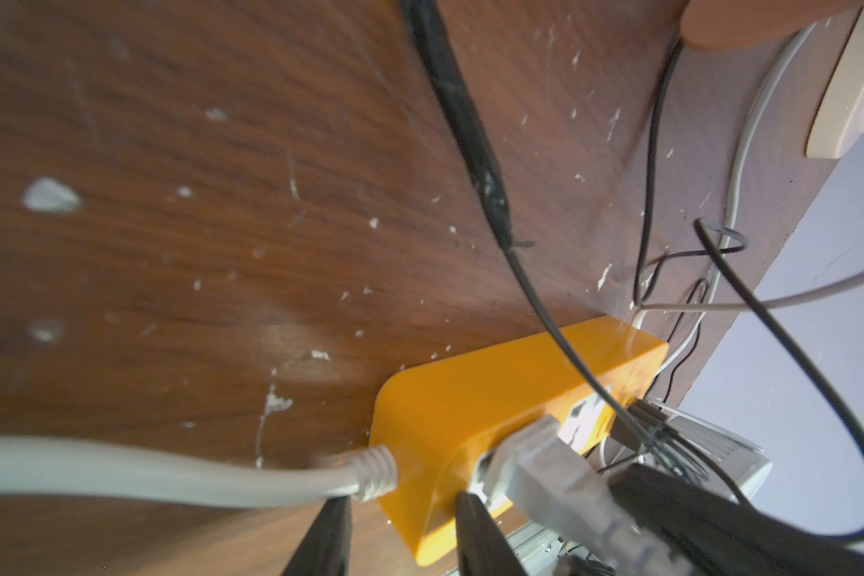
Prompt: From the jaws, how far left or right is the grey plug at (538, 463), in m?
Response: 0.039 m right.

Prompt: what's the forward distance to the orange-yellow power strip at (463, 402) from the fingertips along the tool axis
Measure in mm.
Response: Still 12 mm.

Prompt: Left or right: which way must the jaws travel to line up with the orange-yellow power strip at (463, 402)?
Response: It's right for the orange-yellow power strip at (463, 402).

